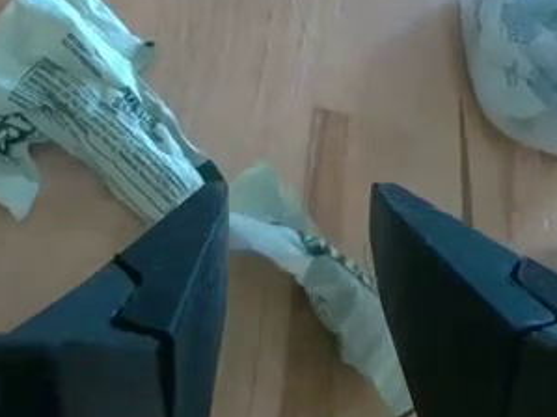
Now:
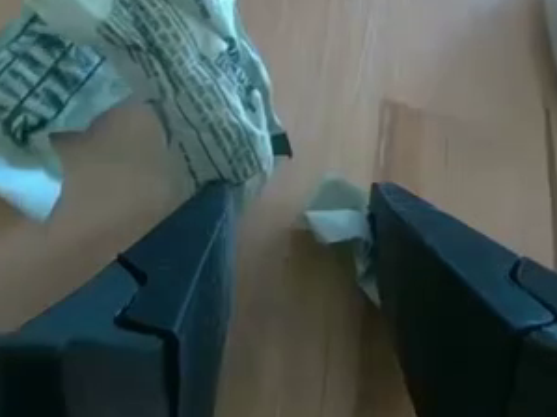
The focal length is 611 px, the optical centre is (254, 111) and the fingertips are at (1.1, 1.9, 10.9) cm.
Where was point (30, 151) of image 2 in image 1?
[12, 159]
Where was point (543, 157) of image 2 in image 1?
[456, 153]
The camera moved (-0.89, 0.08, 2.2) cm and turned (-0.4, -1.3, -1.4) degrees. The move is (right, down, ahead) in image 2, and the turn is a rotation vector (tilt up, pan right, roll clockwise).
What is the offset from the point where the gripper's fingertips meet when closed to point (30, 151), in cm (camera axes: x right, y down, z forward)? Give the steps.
Same point in image 1: (12, 159)
Lens distortion: small
Corrected for the turn = (12, 159) rotated by (0.4, 1.3, 1.4) degrees = (27, 149)
Disparity in x = 27 - 30 = -3 px, too small to triangulate
Depth ≈ 9.8 cm
Right of the camera = (x - centre x) * depth / focal length = (30 - 254) * 9.8 / 611 = -3.6 cm
Down from the camera = (y - centre y) * depth / focal length = (151 - 111) * 9.8 / 611 = 0.6 cm
From the fingertips = (right, down, depth) - fingertips = (-3.6, 0.6, 9.8) - (1.1, 1.9, 10.9) = (-4.7, -1.3, -1.1) cm
Between the fingers? maybe
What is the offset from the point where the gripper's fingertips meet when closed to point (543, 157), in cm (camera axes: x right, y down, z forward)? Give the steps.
Same point in image 1: (456, 153)
Lens distortion: small
Corrected for the turn = (456, 153) rotated by (0.4, 1.3, 1.4) degrees = (470, 154)
Disparity in x = 470 - 543 = -73 px
Pixels from centre = 470 - 254 = 216 px
Depth = (focal length * move right - pixels from centre * move ahead) / disparity = (611 * (-0.89) - 216 * 2.2) / (-73) = (-543.79 - 475.2) / (-73) = -1018.99 / (-73) = 14.0 cm
Right of the camera = (x - centre x) * depth / focal length = (543 - 254) * 14.0 / 611 = 6.6 cm
Down from the camera = (y - centre y) * depth / focal length = (157 - 111) * 14.0 / 611 = 1.1 cm
From the fingertips = (right, down, depth) - fingertips = (6.6, 1.1, 14.0) - (1.1, 1.9, 10.9) = (5.5, -0.8, 3.1) cm
Between the fingers? no
